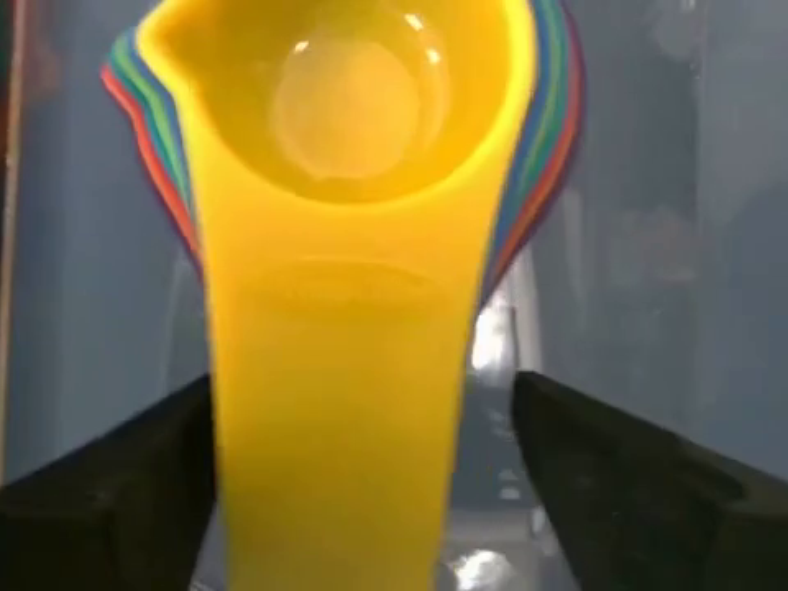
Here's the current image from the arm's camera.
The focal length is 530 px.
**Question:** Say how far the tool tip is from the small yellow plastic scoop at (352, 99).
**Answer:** approx 0.057 meters

